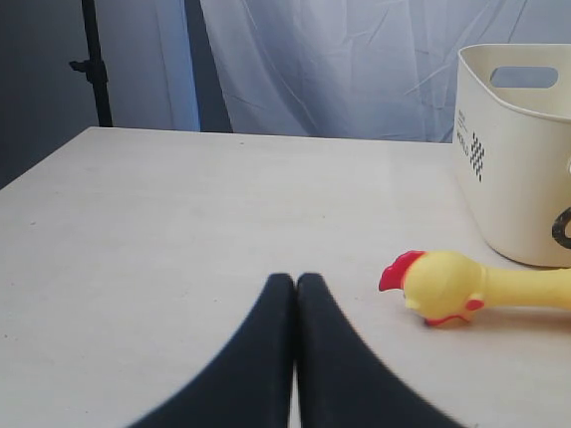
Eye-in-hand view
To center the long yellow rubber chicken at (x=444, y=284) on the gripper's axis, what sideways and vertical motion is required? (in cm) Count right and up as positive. 10.7, -12.3
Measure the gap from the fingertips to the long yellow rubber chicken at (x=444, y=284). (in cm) 25.8
